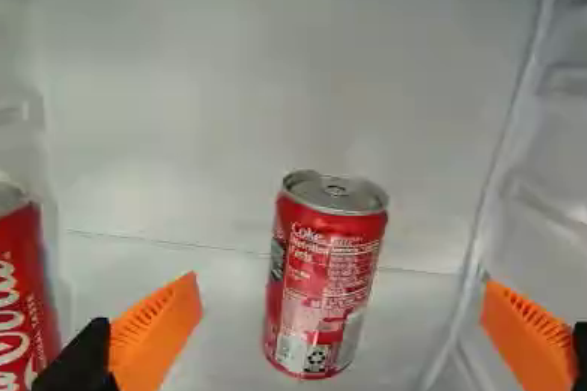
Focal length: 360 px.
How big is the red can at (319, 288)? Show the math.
Real size ~ 10.7 cm
Edge pixels: (305, 377), (337, 177)
Apparent size = sqrt((337 - 305)**2 + (377 - 177)**2) = 203 px
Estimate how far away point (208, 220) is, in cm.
30.3
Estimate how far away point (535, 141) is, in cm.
28.5
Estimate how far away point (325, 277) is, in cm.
16.8
